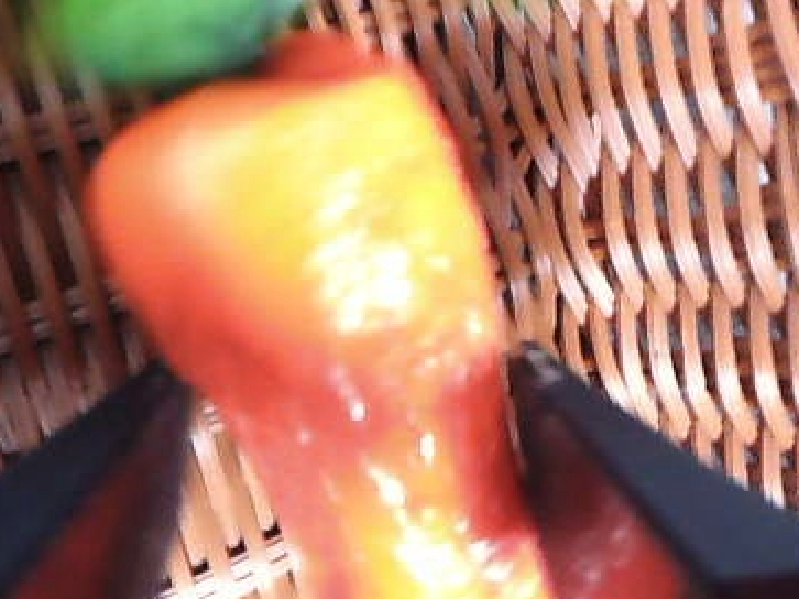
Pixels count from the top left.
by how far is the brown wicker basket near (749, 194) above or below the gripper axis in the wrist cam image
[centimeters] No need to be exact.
Up: 2 centimeters.
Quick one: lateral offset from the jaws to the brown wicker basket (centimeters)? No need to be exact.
Right: 5 centimeters.
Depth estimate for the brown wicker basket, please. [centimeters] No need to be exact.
13 centimeters.
